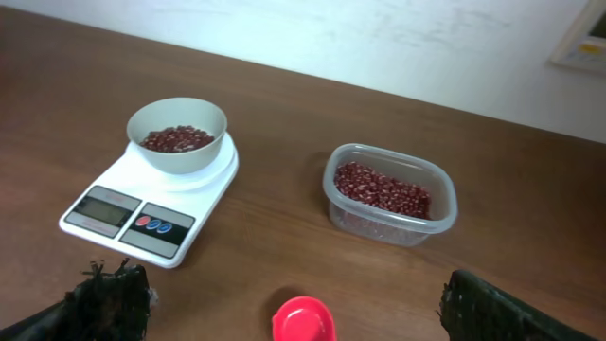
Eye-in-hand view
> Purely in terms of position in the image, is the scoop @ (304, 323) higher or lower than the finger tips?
lower
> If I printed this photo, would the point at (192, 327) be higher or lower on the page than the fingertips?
lower
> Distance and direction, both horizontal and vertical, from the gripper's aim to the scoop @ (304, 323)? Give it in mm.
right 3, then down 196
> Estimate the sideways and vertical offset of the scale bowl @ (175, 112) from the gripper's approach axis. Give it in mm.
left 180, then down 35
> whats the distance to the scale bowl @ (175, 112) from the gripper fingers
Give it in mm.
403
